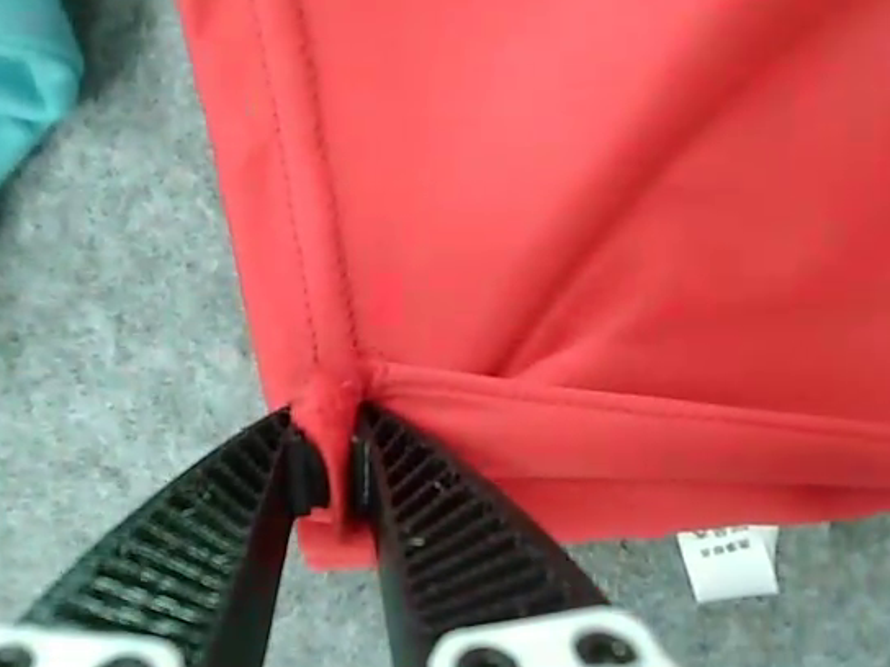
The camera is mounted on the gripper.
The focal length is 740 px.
estimated width of the white label at (728, 553)	1.5 cm
depth to the white label at (728, 553)	13.2 cm
